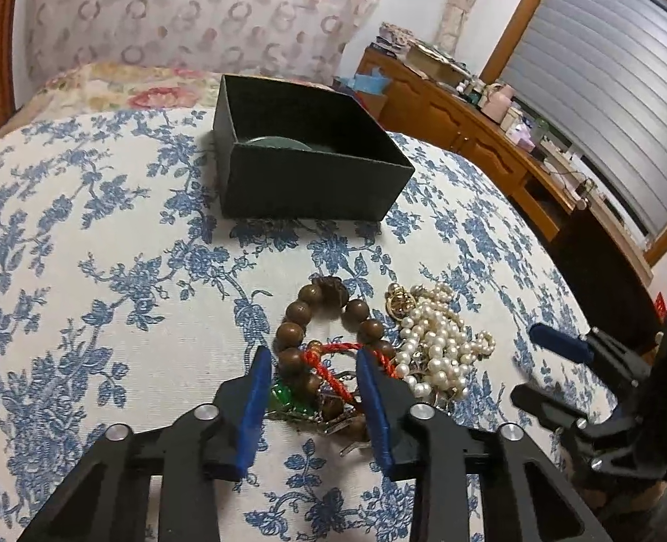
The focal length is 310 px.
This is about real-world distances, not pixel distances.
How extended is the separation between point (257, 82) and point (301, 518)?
0.999ft

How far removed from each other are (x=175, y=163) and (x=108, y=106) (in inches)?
35.08

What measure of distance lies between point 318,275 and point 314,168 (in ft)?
0.21

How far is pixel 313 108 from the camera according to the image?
0.26 meters

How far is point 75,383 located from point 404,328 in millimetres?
181

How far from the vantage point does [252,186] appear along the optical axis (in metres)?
0.17

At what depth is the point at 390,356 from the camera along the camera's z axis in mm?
156

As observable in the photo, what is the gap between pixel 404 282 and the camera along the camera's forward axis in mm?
213

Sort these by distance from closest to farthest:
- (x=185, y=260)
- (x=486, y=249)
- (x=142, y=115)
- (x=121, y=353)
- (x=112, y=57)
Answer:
1. (x=121, y=353)
2. (x=185, y=260)
3. (x=142, y=115)
4. (x=486, y=249)
5. (x=112, y=57)

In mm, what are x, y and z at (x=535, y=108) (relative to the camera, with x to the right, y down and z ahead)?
(1232, -980, 1345)

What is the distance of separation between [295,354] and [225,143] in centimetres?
13.3

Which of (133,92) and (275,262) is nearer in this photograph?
(275,262)

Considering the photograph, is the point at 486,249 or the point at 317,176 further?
the point at 486,249

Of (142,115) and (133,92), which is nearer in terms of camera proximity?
(142,115)

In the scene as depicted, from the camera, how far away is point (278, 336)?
0.14 metres

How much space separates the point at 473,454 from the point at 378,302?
132 mm

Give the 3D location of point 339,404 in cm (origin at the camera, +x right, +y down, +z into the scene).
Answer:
(0.3, 6.0, 12.9)

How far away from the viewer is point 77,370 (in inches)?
3.86

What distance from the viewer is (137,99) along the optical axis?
76.0 centimetres

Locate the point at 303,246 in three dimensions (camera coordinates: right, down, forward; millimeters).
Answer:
(-19, -16, 198)

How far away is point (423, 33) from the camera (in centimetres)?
172.8

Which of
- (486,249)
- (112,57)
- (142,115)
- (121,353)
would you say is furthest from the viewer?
(112,57)

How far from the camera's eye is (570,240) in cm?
64.4
